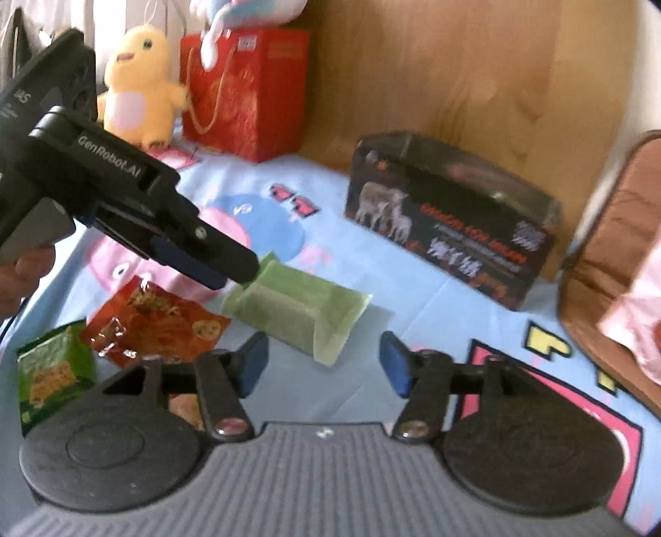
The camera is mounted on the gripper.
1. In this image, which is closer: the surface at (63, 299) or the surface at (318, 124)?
surface at (63, 299)
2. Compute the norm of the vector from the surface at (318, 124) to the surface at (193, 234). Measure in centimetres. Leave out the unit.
37.6
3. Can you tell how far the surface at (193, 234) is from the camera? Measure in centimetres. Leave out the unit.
11.9
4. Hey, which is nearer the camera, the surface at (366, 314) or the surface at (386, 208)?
surface at (366, 314)
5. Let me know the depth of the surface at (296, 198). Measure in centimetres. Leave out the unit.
32.8
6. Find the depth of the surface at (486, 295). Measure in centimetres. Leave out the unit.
23.9
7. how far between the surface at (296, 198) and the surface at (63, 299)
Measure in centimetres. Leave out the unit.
25.3
